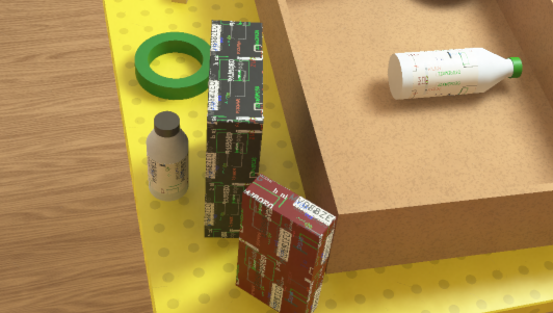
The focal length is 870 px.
From this vantage point, how far off is the bottle at (167, 157)?
A: 0.630 metres
B: 1.024 metres
C: 0.387 metres
B: 1.024 metres
From this vantage point, how far off is point (390, 232)?
A: 3.875 metres
B: 0.992 metres
C: 1.961 metres
D: 7.658 metres
B: 0.992 metres
From this vantage point, how far off is point (425, 162)?
A: 1.157 metres
B: 0.684 metres
A: 1.157 metres
From this vantage point, how far off is point (535, 163)?
A: 0.559 metres
B: 1.171 metres
B: 1.171 metres
From this vantage point, how far off is point (269, 281)?
A: 0.964 metres
B: 1.370 metres
A: 0.964 metres
From this vantage point, how far off is point (403, 178)?
A: 0.557 metres
B: 1.137 metres
C: 2.318 metres
D: 4.726 metres
B: 1.137 metres
How far is point (272, 21) from where the picture was taken?
A: 0.627 metres
B: 1.214 metres
B: 1.214 metres
